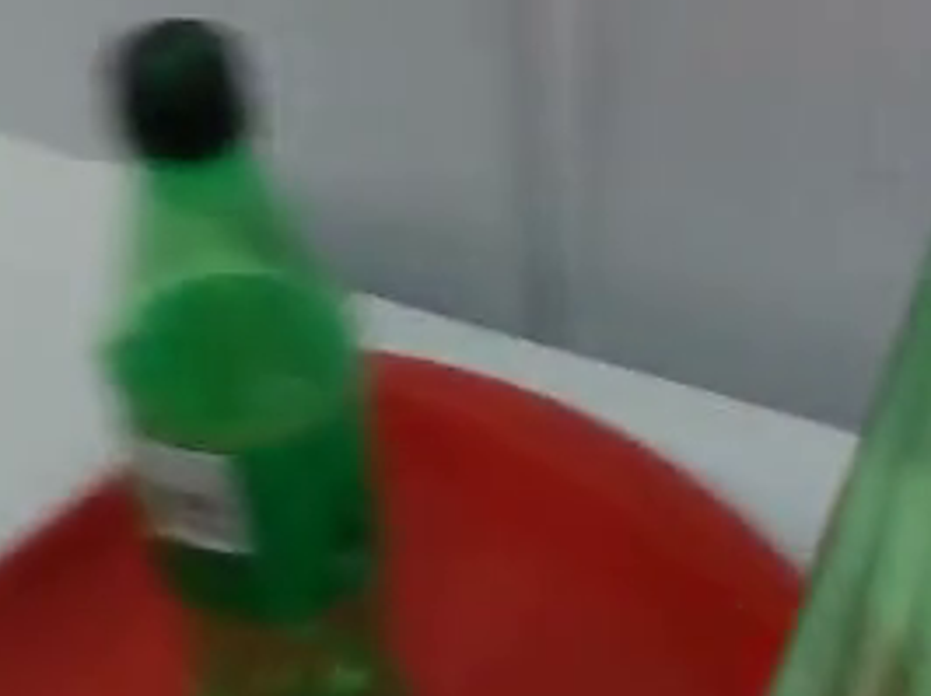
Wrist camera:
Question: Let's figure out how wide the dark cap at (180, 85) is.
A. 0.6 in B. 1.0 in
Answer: B

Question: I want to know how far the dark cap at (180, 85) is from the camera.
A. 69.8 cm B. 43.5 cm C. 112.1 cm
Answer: B

